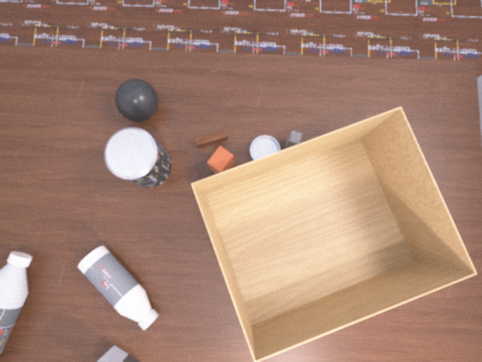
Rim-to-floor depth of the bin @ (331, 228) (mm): 148
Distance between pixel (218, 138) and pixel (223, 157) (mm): 63
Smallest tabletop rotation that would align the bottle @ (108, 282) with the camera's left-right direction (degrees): 45
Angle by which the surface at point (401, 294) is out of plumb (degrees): 0
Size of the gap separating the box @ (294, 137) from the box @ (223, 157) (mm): 90
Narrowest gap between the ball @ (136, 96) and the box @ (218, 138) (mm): 77
